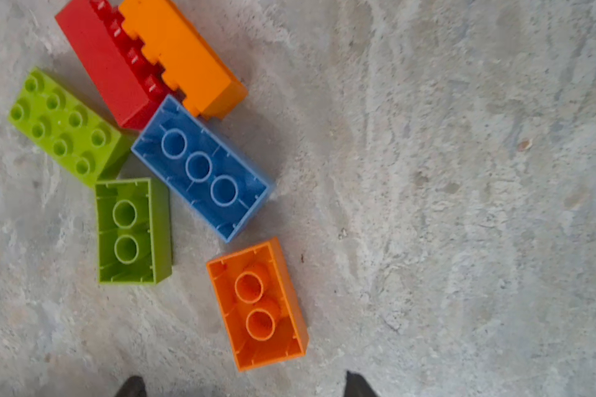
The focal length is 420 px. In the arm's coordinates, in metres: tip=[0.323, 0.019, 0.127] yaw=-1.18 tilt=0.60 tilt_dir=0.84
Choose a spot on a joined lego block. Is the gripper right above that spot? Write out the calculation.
Joined lego block: at (251, 276)
Going straight down, the gripper lands at: (308, 284)
Gap right in the image ≈ -0.025 m
Gap up in the image ≈ 0.005 m
Image right, in the arm's axes = (cos(yaw), sin(yaw)) = (cos(-1.18), sin(-1.18)) = (0.381, -0.925)
Image up, in the arm's axes = (-sin(yaw), cos(yaw)) = (0.925, 0.381)
Move = gap right · image right + gap up · image up = -0.025 · (0.381, -0.925) + 0.005 · (0.925, 0.381) = (-0.005, 0.025) m
Target = tip + move = (0.323, 0.019) + (-0.005, 0.025) = (0.318, 0.044) m
Distance to move = √((-0.005)² + 0.025²) = 0.025 m
Lined up (within 0.02 m)? 0.025 ≥ 0.02, so no
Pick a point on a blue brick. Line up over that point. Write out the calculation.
Blue brick: at (192, 160)
Going straight down, the gripper lands at: (308, 284)
Gap right in the image ≈ -0.051 m
Gap up in the image ≈ 0.055 m
Image right, in the arm's axes = (cos(yaw), sin(yaw)) = (cos(-1.18), sin(-1.18)) = (0.381, -0.925)
Image up, in the arm's axes = (-sin(yaw), cos(yaw)) = (0.925, 0.381)
Move = gap right · image right + gap up · image up = -0.051 · (0.381, -0.925) + 0.055 · (0.925, 0.381) = (0.031, 0.068) m
Target = tip + move = (0.323, 0.019) + (0.031, 0.068) = (0.354, 0.087) m
Distance to move = √(0.031² + 0.068²) = 0.075 m
Lined up before moving (within 0.02 m)? 0.075 ≥ 0.02, so no
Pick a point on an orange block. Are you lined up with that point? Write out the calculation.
Orange block: at (176, 46)
Going straight down, the gripper lands at: (308, 284)
Gap right in the image ≈ -0.055 m
Gap up in the image ≈ 0.104 m
Image right, in the arm's axes = (cos(yaw), sin(yaw)) = (cos(-1.18), sin(-1.18)) = (0.381, -0.925)
Image up, in the arm's axes = (-sin(yaw), cos(yaw)) = (0.925, 0.381)
Move = gap right · image right + gap up · image up = -0.055 · (0.381, -0.925) + 0.104 · (0.925, 0.381) = (0.075, 0.090) m
Target = tip + move = (0.323, 0.019) + (0.075, 0.090) = (0.398, 0.109) m
Distance to move = √(0.075² + 0.090²) = 0.117 m
Lined up (within 0.02 m)? 0.117 ≥ 0.02, so no
